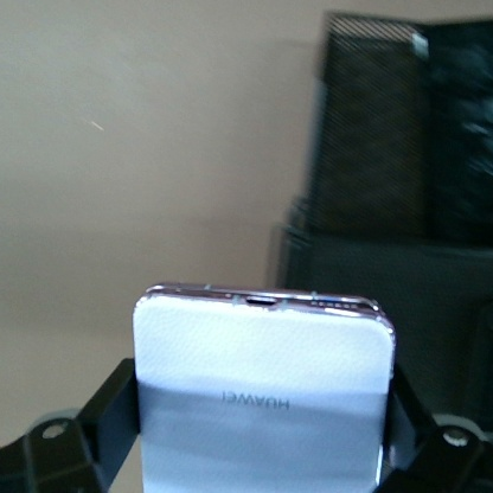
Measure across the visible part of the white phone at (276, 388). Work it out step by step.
Actual size ≈ 7.5 cm
Edges: (139, 388), (388, 388)
Size in the image = 388 - 139 = 249 px
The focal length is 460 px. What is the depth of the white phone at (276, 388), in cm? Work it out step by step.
Distance from the camera = focal length · actual size / size in the image = 460 · 7.5 / 249 = 13.9 cm
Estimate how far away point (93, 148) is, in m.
0.393
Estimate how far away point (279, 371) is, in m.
0.134
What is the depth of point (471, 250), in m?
0.250
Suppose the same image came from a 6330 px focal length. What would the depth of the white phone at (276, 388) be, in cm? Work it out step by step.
Distance from the camera = focal length · actual size / size in the image = 6330 · 7.5 / 249 = 190.7 cm
